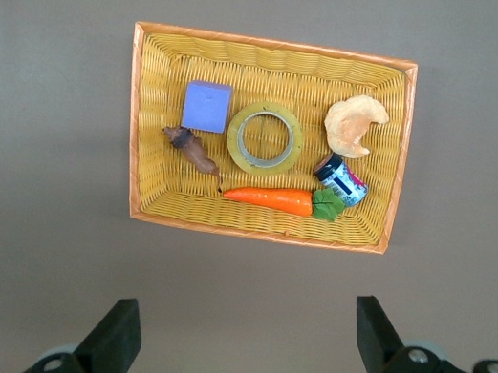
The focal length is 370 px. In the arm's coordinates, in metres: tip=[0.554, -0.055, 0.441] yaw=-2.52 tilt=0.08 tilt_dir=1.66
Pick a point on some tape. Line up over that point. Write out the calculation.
Tape: pixel (262, 167)
Going straight down, the gripper lands at: (274, 156)
Offset right in the image ~ -0.019 m
Offset up in the image ~ -0.013 m
Image right, in the arm's axes = (cos(yaw), sin(yaw)) = (cos(-2.52), sin(-2.52)) = (-0.813, -0.582)
Image up, in the arm's axes = (-sin(yaw), cos(yaw)) = (0.582, -0.813)
Move = offset right * image right + offset up * image up = -0.019 * (-0.813, -0.582) + (-0.013) * (0.582, -0.813) = (0.008, 0.022) m
Goal = tip + move = (0.554, -0.055) + (0.008, 0.022) = (0.562, -0.033) m
Distance to move = sqrt(0.008**2 + 0.022**2) = 0.023 m
Lined up to begin with (within 0.02 m)? 0.023 >= 0.02, so no
